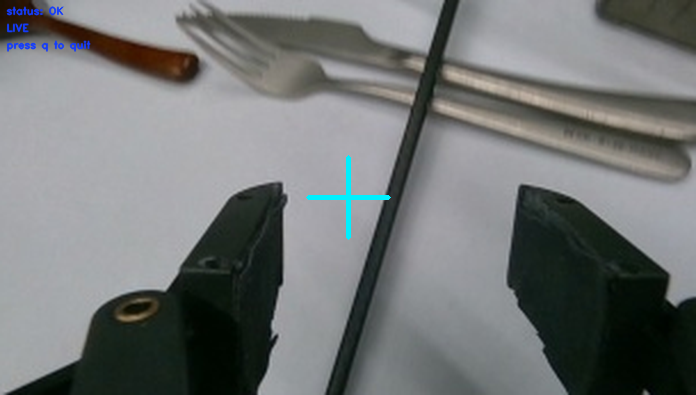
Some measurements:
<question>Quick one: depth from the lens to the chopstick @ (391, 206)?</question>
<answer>16 centimeters.</answer>
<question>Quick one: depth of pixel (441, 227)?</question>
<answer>16 centimeters.</answer>
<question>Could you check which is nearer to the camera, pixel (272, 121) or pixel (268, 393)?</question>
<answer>Pixel (268, 393).</answer>
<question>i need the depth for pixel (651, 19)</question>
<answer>18 centimeters.</answer>
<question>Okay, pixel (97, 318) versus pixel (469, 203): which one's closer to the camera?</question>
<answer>Pixel (97, 318).</answer>
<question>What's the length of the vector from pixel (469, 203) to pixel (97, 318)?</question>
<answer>12 centimeters.</answer>
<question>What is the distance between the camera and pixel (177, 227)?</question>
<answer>18 centimeters.</answer>
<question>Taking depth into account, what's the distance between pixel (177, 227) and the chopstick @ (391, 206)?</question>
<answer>8 centimeters.</answer>
